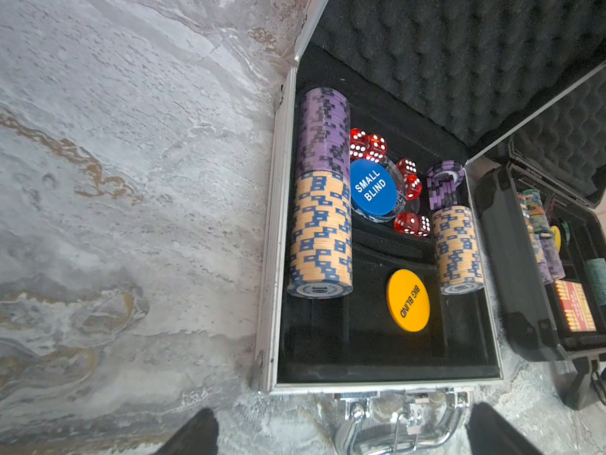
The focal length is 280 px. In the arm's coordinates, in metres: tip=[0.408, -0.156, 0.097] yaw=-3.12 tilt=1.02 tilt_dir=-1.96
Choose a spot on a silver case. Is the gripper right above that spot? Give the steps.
Silver case: pixel (276, 218)
Where the gripper would land: (265, 408)
Error right in the image ≈ -0.014 m (measured parallel to the ground, though from here the point appears right of the landing spot)
Error up in the image ≈ 0.097 m
Image right, in the arm's axes = (cos(yaw), sin(yaw)) = (cos(-3.12), sin(-3.12)) = (-1.000, -0.022)
Image up, in the arm's axes = (-sin(yaw), cos(yaw)) = (0.022, -1.000)
Move = error right · image right + error up · image up = -0.014 · (-1.000, -0.022) + 0.097 · (0.022, -1.000) = (0.016, -0.097) m
Goal = tip + move = (0.408, -0.156) + (0.016, -0.097) = (0.424, -0.253) m
Distance to move = √(0.016² + (-0.097)²) = 0.098 m
Lined up (within 0.02 m)? 0.098 ≥ 0.02, so no
